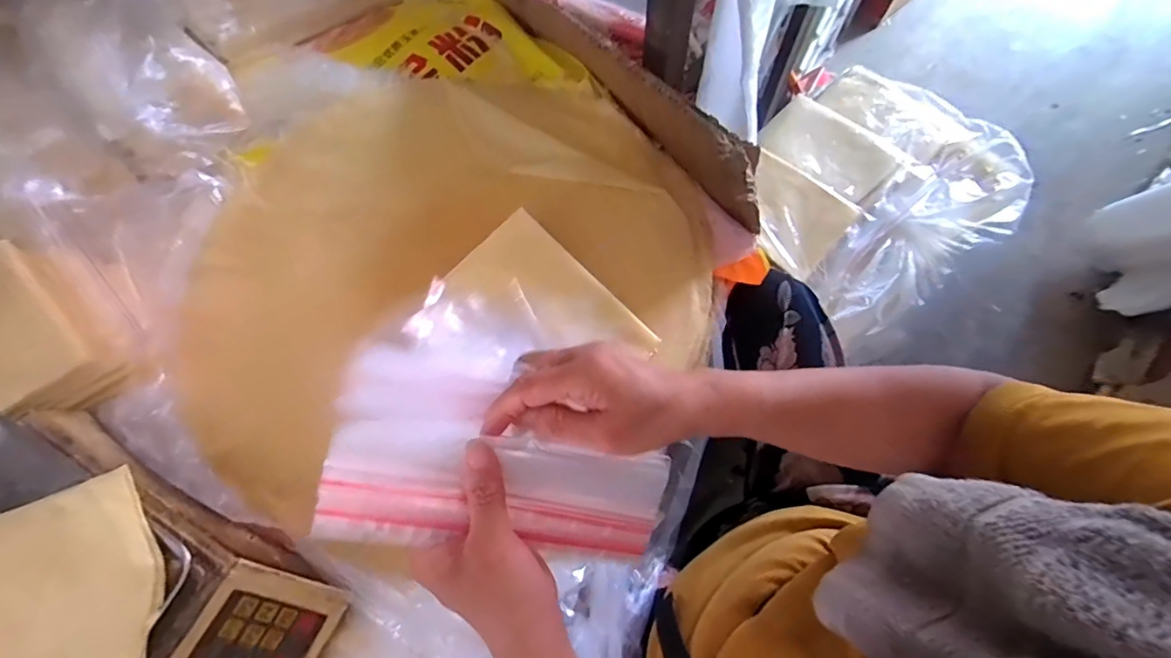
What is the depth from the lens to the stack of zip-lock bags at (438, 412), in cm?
31.0
